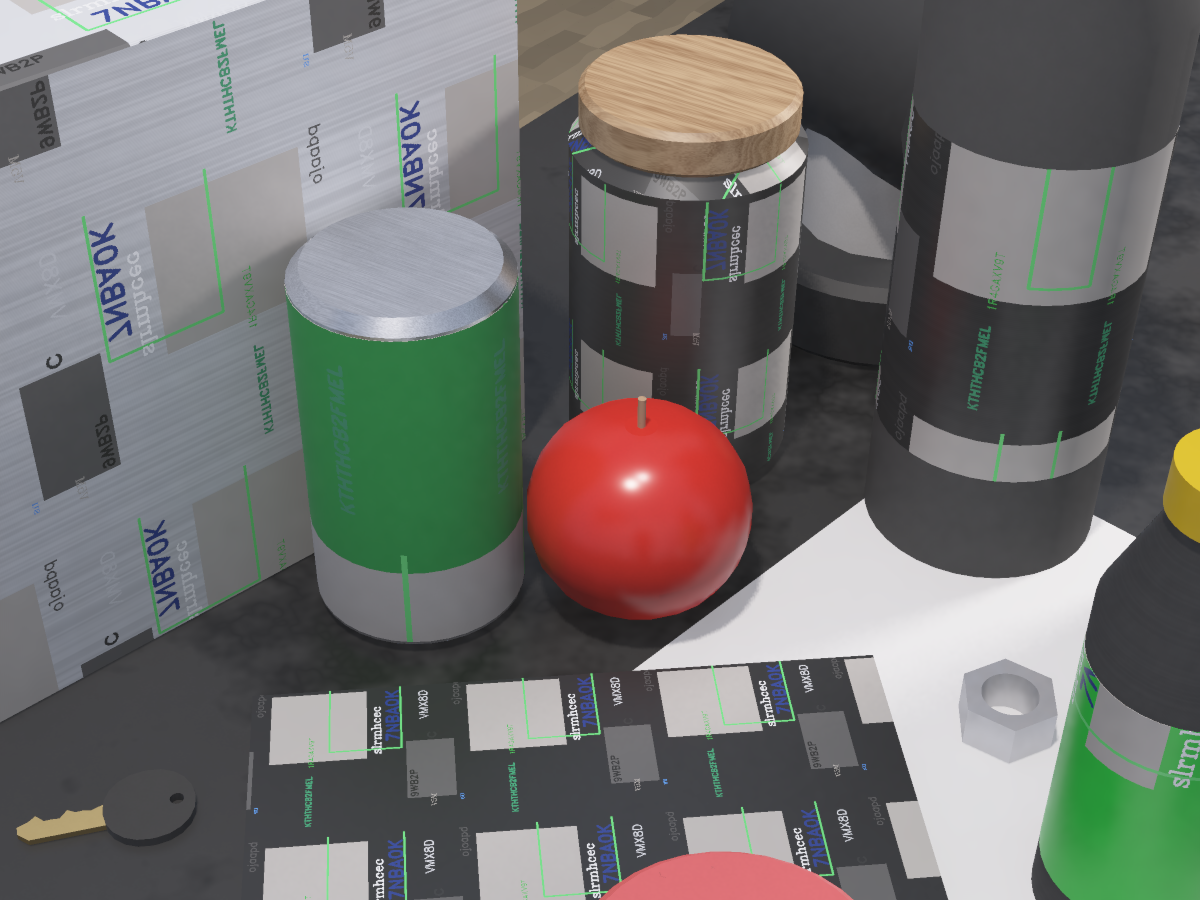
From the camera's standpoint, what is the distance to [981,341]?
559 millimetres

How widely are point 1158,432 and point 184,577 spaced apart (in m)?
0.343

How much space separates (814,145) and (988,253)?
16.7 centimetres

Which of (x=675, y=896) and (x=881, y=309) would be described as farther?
(x=881, y=309)

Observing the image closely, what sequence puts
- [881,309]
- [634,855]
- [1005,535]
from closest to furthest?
[634,855]
[1005,535]
[881,309]

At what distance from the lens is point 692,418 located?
0.577 meters

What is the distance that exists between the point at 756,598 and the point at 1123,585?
177 millimetres

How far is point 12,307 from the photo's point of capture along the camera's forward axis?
19.44 inches

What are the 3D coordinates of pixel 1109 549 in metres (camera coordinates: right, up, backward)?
(0.168, -0.033, -0.624)

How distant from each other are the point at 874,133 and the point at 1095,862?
0.274m

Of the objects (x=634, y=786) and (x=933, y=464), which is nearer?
(x=634, y=786)

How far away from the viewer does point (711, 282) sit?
1.931ft

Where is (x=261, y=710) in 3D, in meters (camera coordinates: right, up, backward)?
(-0.097, -0.075, -0.544)

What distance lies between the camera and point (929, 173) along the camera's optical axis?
54.4 cm

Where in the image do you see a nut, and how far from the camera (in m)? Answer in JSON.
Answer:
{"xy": [1012, 694], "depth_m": 0.563}

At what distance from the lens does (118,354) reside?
525mm

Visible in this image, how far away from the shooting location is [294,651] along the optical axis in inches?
23.03

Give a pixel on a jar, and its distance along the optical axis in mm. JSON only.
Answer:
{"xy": [687, 233], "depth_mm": 577}

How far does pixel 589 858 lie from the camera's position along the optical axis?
50.3cm
